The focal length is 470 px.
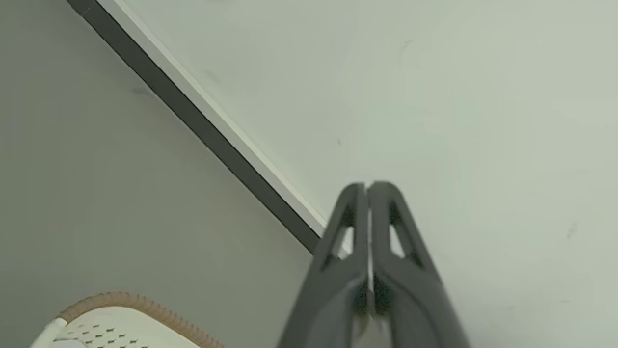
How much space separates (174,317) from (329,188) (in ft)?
1.38

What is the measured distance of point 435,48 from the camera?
0.64m

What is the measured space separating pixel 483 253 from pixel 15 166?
2.353ft

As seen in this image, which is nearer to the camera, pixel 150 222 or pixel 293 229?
pixel 150 222

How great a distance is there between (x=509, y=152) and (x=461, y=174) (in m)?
0.08

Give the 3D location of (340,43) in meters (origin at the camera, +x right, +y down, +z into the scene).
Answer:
(0.047, -0.188, 0.670)

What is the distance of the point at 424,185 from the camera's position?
77.4cm

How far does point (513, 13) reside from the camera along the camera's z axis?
1.938 ft

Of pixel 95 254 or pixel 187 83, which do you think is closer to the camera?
pixel 95 254

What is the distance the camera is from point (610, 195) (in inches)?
27.82

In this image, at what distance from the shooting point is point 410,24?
63.1 centimetres

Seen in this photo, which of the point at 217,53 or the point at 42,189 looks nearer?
the point at 42,189

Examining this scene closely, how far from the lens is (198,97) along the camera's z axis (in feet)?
2.51

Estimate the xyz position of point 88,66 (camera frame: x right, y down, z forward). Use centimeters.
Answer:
(-31.7, -15.7, 70.8)

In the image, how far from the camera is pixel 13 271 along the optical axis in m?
0.52

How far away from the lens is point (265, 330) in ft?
2.45

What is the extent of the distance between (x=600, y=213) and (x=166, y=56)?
2.428 ft

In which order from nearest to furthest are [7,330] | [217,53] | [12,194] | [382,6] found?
[7,330] → [12,194] → [382,6] → [217,53]

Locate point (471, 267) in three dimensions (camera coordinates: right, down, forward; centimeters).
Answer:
(30.4, 17.4, 85.3)

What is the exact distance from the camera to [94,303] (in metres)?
0.40

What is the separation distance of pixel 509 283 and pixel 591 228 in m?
0.19

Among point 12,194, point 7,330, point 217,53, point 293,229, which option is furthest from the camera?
point 293,229

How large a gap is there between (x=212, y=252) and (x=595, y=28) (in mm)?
627
